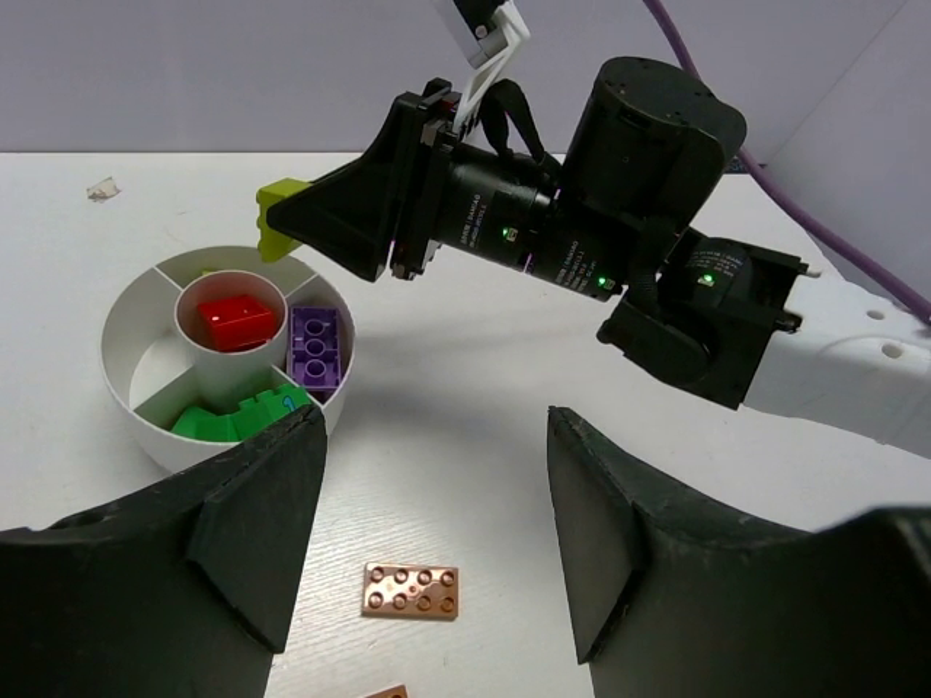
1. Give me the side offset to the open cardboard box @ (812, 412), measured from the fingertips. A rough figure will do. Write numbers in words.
No open cardboard box in view
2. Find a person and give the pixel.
Can't see any person
